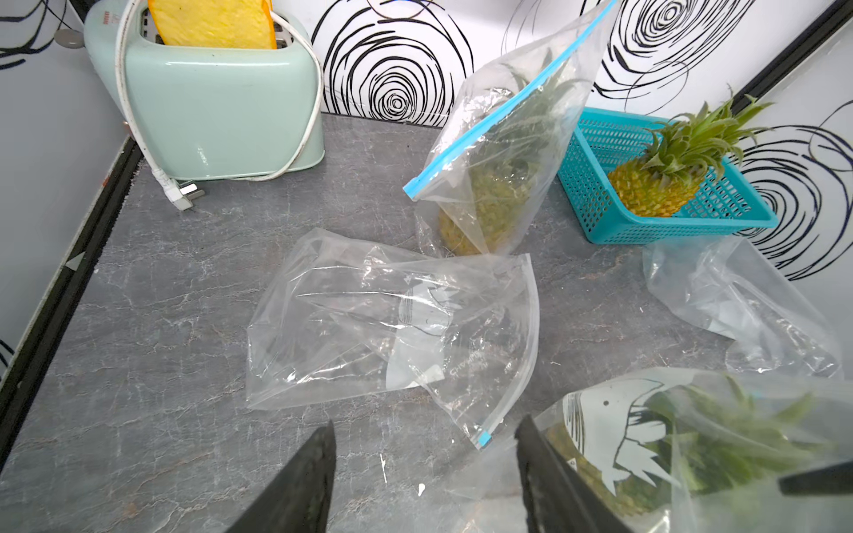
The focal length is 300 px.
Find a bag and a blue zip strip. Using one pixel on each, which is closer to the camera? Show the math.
Bag: pixel (478, 191), depth ≈ 32.9 cm
Blue zip strip: pixel (454, 150), depth ≈ 25.1 cm
Compare the depths: 25.1 < 32.9
Answer: blue zip strip
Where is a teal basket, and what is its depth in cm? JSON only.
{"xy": [727, 208], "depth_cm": 58.6}
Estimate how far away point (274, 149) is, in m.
0.410
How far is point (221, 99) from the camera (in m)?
0.340
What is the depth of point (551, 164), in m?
0.338
